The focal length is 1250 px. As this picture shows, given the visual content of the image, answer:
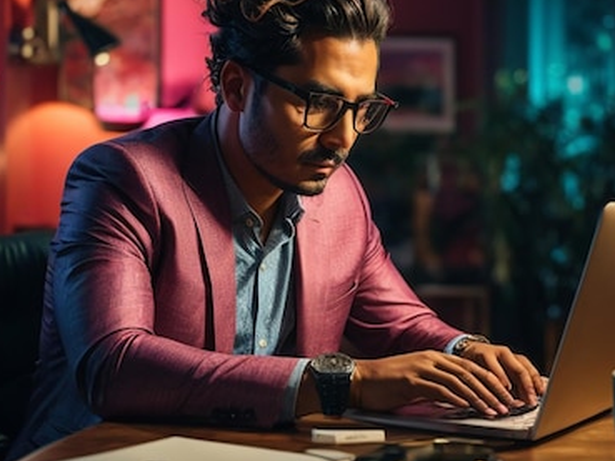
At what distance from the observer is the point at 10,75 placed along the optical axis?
6.00 m

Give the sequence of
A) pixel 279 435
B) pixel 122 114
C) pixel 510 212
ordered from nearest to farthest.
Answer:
1. pixel 279 435
2. pixel 510 212
3. pixel 122 114

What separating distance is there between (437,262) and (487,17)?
134cm

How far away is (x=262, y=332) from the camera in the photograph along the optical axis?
2145 millimetres

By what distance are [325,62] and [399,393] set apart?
621 millimetres

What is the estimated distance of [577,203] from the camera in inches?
197

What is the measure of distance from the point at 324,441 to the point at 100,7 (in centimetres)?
507

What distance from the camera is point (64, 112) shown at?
624cm

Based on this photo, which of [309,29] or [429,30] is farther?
[429,30]

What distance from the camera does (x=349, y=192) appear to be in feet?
7.55

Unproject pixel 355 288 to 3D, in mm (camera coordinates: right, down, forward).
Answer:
(86, 104, 2231)

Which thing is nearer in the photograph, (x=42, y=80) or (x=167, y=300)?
(x=167, y=300)

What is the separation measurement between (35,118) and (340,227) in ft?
14.0

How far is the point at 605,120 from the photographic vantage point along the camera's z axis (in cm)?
482

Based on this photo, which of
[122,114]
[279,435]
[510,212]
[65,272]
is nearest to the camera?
[279,435]

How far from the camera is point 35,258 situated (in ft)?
7.56

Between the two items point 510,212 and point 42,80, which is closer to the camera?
point 510,212

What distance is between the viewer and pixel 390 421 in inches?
63.1

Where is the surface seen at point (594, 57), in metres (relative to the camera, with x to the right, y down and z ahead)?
(1.33, -0.81, 5.72)

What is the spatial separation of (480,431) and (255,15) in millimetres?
838

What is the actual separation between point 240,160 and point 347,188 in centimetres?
27

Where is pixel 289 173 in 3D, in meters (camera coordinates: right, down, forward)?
(-0.03, -0.09, 2.04)

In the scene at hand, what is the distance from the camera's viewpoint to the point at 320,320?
213 cm
